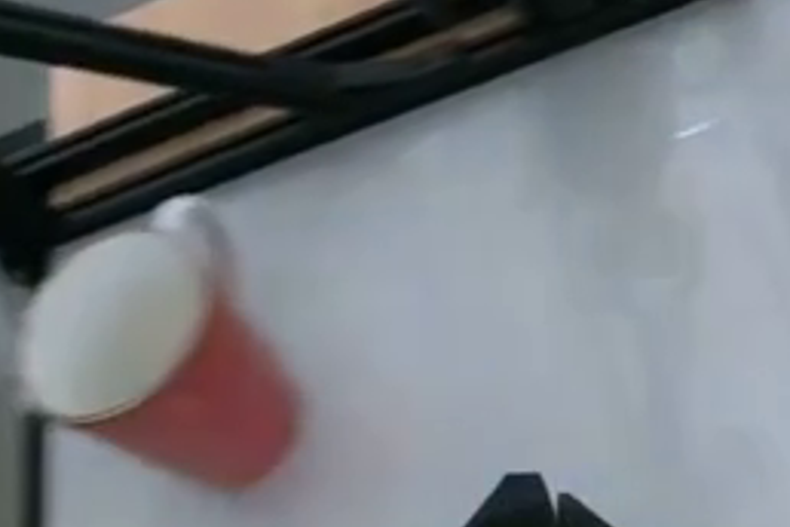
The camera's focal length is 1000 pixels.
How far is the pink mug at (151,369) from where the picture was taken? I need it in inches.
16.0 in
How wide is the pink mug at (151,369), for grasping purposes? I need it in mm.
90 mm
